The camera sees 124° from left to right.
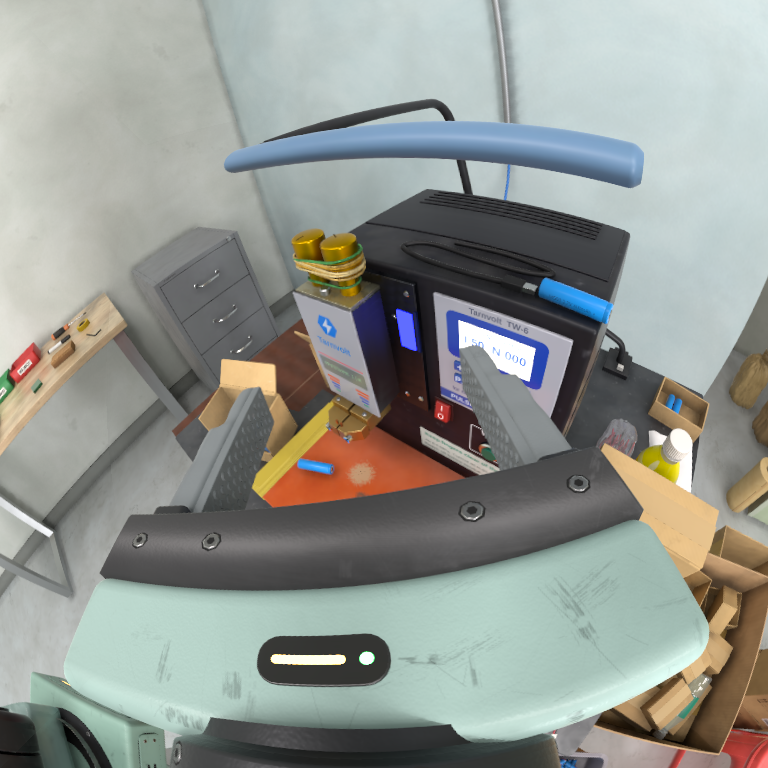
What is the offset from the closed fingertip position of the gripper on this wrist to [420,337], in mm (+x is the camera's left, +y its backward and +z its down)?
(-41, -152, -42)

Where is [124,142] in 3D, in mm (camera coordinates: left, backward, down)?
(1173, -1024, -1092)

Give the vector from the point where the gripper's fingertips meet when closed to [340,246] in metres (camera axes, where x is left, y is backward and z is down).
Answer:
(0.022, -0.094, -0.103)

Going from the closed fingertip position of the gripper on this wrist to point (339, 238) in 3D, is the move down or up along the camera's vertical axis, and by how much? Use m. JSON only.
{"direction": "up", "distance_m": 0.113}

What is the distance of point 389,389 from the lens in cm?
37.0

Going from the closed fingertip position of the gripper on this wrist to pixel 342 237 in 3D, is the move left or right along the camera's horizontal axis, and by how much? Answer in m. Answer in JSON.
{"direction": "left", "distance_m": 0.022}

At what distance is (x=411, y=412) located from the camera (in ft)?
1.383

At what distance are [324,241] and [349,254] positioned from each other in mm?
24

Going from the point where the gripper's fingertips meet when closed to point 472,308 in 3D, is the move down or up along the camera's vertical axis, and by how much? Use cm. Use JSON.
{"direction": "up", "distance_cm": 5.6}

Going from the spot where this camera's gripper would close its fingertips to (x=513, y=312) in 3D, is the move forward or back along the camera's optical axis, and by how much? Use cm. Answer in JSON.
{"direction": "forward", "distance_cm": 7.4}

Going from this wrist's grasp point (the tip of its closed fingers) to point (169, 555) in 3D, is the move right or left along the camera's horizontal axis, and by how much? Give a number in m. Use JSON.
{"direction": "left", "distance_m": 0.034}

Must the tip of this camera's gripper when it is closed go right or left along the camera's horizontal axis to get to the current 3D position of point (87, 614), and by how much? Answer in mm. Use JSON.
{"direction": "left", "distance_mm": 49}

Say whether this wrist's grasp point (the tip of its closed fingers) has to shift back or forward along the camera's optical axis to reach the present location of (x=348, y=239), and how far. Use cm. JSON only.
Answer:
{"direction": "forward", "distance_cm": 9.8}

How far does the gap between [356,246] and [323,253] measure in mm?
26

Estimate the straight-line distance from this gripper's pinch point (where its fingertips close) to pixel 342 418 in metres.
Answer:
0.246

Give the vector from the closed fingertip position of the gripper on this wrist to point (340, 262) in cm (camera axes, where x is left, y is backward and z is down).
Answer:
(2.3, -10.0, -9.2)

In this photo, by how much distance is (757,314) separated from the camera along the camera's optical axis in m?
1.142

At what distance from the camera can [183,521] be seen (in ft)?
0.214

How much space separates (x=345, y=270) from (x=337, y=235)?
0.100 ft

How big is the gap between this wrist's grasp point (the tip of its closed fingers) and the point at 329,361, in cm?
21.4
